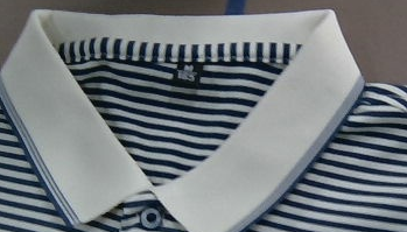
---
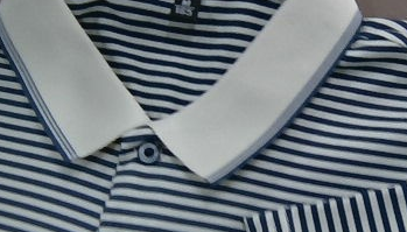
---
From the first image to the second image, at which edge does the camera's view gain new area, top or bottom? bottom
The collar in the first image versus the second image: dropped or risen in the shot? dropped
